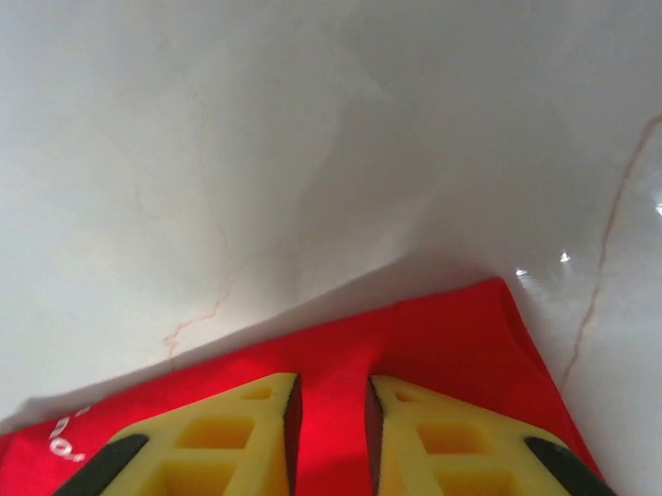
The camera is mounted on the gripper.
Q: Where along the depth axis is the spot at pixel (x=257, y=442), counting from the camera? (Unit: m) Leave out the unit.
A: 0.062
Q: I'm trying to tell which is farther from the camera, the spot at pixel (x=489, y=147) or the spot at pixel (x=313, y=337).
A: spot at pixel (x=313, y=337)
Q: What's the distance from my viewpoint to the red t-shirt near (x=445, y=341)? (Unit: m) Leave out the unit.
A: 0.082
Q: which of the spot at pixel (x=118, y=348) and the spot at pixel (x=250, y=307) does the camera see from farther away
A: spot at pixel (x=118, y=348)
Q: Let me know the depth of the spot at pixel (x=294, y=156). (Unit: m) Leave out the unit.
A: 0.078
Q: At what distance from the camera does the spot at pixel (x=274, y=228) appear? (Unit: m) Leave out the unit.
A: 0.088
